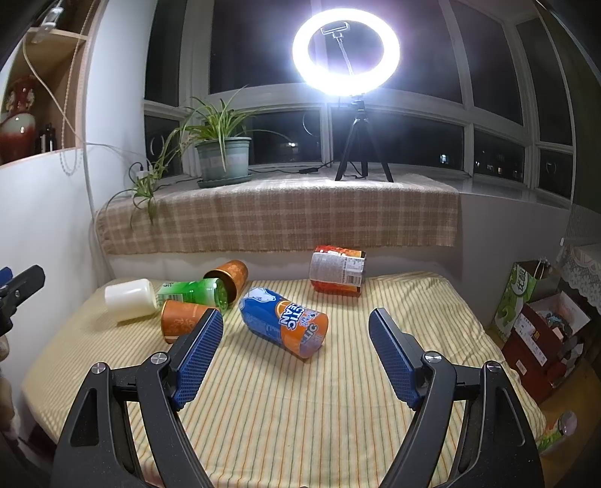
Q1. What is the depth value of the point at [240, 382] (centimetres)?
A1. Roughly 24.8 centimeters.

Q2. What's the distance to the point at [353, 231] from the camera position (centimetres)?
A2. The depth is 45.2 centimeters.

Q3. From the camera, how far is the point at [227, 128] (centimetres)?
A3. Approximately 49.4 centimeters.

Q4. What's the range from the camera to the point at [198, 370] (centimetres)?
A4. Looks like 8.2 centimeters.

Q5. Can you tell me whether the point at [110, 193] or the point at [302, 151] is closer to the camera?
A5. Looks like the point at [110, 193].

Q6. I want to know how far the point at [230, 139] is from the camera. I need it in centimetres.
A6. Approximately 48.7 centimeters.

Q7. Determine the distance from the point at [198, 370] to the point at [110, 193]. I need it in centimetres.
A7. That's roughly 72.8 centimeters.

